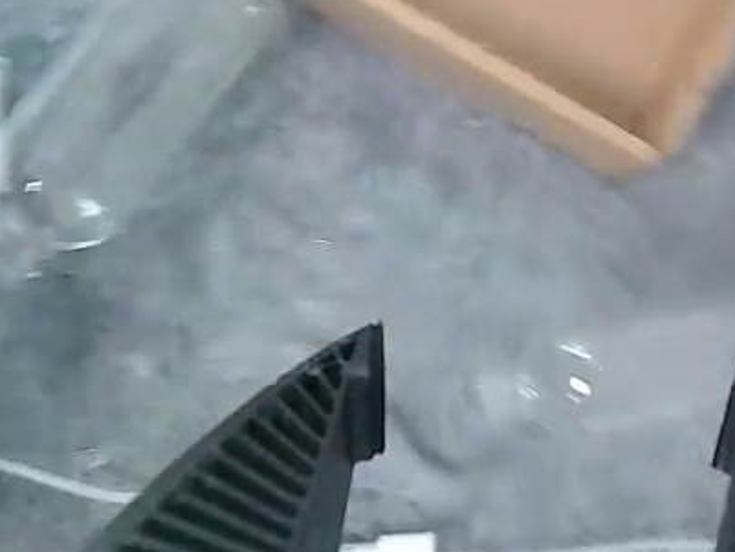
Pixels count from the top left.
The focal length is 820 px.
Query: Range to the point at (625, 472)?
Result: 26.7 cm
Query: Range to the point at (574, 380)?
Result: 26.7 cm
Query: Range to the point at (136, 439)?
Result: 27.9 cm
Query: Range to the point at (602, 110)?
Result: 28.6 cm
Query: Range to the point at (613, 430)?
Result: 26.7 cm
